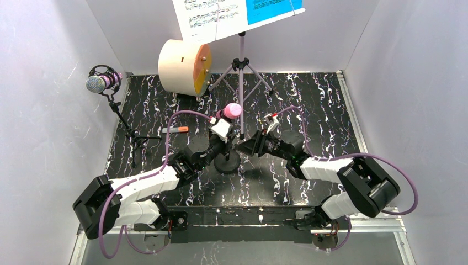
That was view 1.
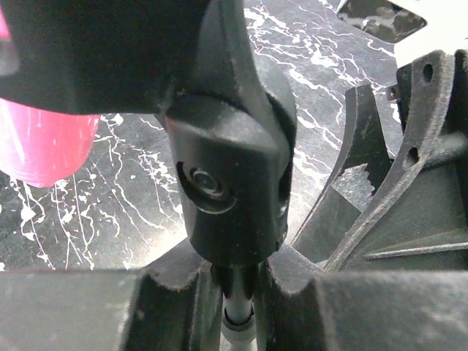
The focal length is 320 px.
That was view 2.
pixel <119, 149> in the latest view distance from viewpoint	0.40 m
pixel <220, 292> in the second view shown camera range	0.10 m
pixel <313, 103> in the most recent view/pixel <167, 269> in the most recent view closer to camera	pixel <167, 269> in the most recent view
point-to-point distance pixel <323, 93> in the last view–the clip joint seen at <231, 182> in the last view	0.41 m
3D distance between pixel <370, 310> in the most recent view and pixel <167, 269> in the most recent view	0.06 m
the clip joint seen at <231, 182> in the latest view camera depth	0.06 m
